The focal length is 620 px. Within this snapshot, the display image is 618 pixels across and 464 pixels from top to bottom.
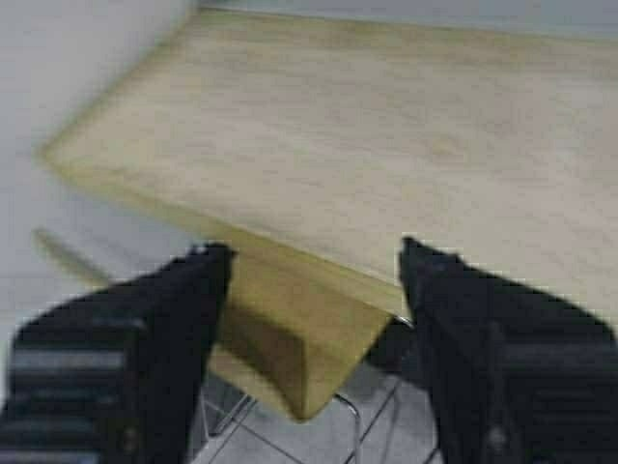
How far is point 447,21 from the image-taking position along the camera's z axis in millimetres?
1087

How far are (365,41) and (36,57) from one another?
620 mm

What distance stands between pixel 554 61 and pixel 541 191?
28.5cm

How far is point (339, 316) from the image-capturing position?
110.0 centimetres

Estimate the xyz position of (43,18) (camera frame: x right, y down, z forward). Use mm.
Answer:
(-544, -369, 1152)

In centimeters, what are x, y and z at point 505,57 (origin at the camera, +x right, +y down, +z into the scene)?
(27.5, -25.9, 100.8)

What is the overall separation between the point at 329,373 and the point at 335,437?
0.386m

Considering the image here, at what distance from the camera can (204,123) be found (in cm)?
109.6

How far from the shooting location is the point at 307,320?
1095 mm

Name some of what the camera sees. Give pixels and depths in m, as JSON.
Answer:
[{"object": "chair", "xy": [290, 338], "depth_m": 1.057}, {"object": "table", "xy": [386, 125], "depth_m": 0.962}]

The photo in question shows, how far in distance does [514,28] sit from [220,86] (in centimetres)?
53.7

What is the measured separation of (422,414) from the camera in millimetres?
1325

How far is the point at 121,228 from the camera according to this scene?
1444 mm

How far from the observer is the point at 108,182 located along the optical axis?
105.4 centimetres

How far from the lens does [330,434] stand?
1.360m

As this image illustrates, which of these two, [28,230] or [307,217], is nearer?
[307,217]

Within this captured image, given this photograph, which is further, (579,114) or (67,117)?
(67,117)
